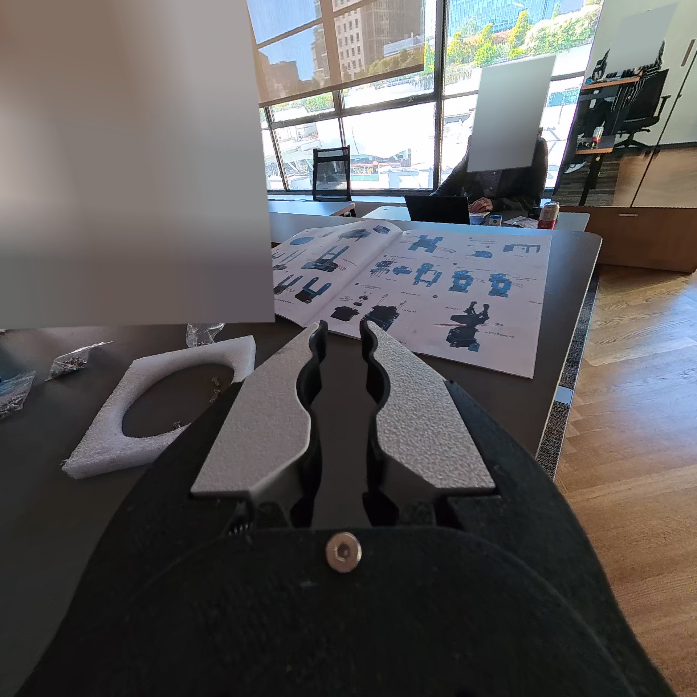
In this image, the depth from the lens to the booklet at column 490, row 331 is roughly 0.259 m.
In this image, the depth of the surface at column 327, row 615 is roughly 0.043 m.
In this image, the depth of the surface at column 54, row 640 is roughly 0.044 m.
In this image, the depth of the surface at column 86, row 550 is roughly 0.164 m.
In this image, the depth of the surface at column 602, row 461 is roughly 1.101 m.
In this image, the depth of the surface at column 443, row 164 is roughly 3.127 m.
